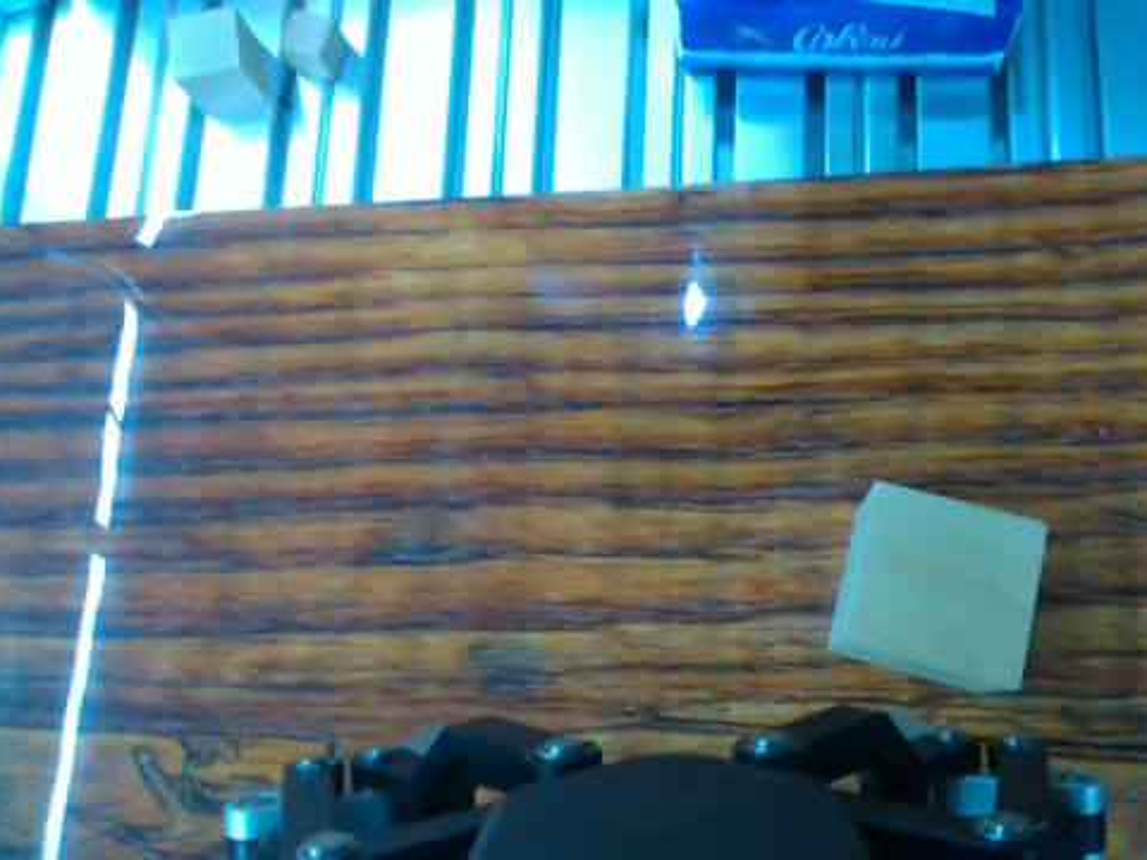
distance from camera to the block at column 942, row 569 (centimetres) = 37
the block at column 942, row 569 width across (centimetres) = 7
